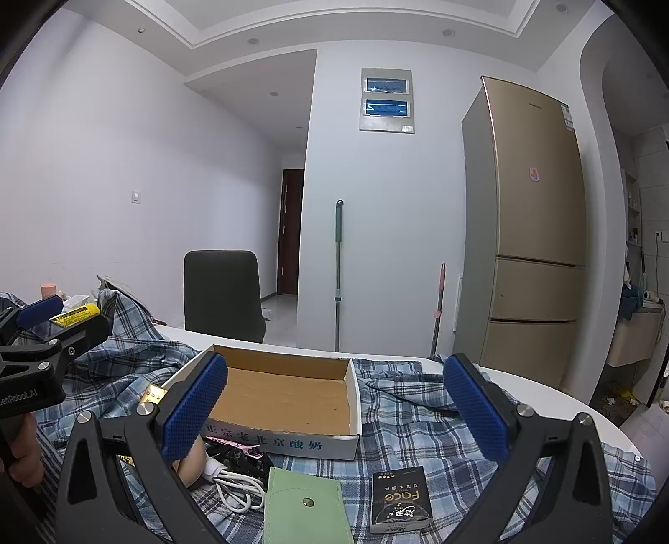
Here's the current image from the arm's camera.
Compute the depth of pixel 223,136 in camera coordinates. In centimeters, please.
Depth: 235.1 centimeters.

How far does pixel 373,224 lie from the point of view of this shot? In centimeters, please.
Roughly 140.3 centimeters.

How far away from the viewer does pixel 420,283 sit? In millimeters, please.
Roughly 1389 millimeters from the viewpoint.

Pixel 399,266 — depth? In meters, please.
1.400 meters, roughly.

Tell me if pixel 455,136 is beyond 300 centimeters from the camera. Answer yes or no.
No

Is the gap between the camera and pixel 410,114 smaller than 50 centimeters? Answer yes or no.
No

